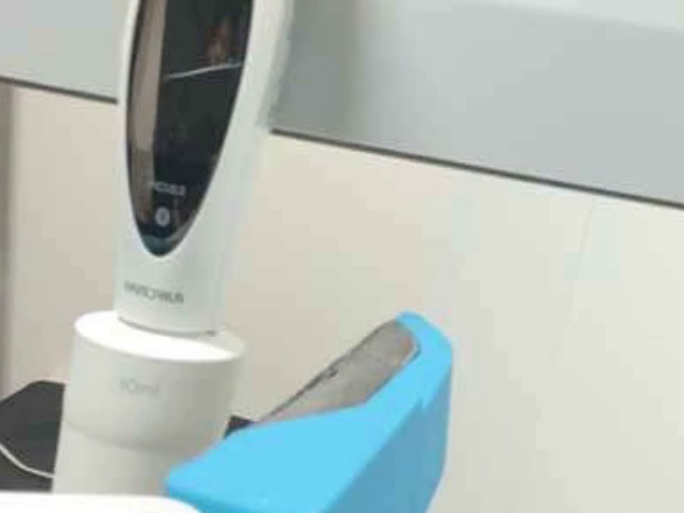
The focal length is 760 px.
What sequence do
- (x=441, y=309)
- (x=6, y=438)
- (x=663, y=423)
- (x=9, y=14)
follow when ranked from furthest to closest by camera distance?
(x=6, y=438)
(x=441, y=309)
(x=663, y=423)
(x=9, y=14)

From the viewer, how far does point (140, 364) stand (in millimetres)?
166

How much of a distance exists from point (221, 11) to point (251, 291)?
0.873 metres

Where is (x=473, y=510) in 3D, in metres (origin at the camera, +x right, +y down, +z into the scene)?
(0.068, 0.131, 0.395)

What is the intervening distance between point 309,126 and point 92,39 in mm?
58

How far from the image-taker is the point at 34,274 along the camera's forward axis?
3.575 ft

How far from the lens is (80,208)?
1057mm

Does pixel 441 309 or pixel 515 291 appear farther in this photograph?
pixel 441 309

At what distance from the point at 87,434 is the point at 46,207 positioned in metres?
0.960

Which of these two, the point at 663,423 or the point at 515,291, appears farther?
the point at 515,291

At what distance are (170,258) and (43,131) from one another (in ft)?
3.141

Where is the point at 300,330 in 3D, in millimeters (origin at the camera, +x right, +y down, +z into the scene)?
(-54, 98, 1022)

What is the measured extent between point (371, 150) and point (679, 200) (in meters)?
0.073

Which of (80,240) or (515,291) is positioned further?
(80,240)

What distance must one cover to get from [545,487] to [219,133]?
23.9 cm

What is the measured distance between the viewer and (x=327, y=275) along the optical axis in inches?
39.43

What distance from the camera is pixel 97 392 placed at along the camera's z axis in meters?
0.170

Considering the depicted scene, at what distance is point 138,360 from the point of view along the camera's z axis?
0.543 feet

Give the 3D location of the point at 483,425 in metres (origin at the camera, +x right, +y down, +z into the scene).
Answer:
(0.074, 0.088, 0.395)

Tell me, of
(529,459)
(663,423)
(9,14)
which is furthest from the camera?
(529,459)

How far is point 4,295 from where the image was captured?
1.106 meters

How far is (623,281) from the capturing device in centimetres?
29.6

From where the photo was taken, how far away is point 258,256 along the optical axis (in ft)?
3.333
